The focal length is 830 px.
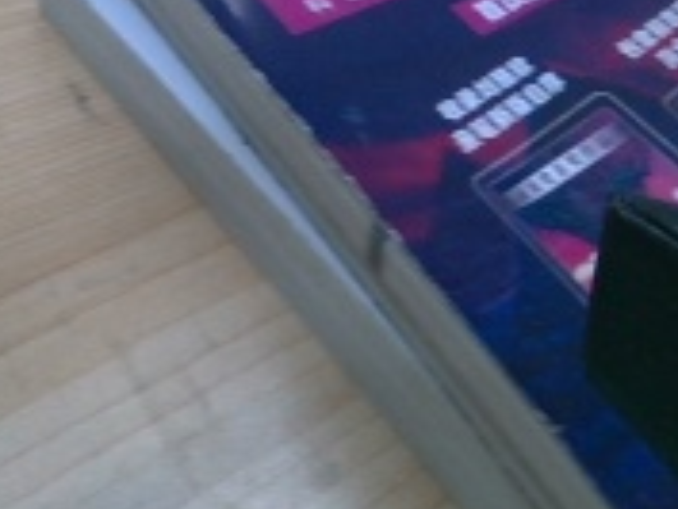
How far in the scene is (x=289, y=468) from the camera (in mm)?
149

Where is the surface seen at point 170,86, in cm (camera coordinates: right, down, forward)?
(-3.5, -3.5, 16.9)

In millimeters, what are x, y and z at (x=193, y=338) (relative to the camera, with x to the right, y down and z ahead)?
(-28, 16, 160)

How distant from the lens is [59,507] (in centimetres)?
13.7

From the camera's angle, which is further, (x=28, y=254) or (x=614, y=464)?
(x=28, y=254)

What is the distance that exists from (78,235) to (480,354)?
0.086m

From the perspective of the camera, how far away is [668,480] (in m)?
0.124

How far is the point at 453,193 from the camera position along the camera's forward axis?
0.146 m

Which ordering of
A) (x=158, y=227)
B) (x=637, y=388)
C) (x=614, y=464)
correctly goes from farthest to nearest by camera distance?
(x=158, y=227) → (x=614, y=464) → (x=637, y=388)

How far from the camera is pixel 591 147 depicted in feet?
0.528

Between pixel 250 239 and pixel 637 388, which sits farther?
pixel 250 239

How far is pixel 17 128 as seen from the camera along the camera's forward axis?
181 mm

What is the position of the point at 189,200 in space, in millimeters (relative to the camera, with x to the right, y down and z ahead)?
(-33, -12, 179)

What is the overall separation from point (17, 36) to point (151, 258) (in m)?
0.077

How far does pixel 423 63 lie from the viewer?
165mm

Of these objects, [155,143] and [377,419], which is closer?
[377,419]

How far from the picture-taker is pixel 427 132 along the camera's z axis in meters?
0.153

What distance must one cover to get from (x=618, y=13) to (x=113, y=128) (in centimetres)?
11.3

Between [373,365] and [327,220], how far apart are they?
0.027m

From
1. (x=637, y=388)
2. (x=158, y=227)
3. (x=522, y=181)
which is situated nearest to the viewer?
(x=637, y=388)

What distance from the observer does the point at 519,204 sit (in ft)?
0.485
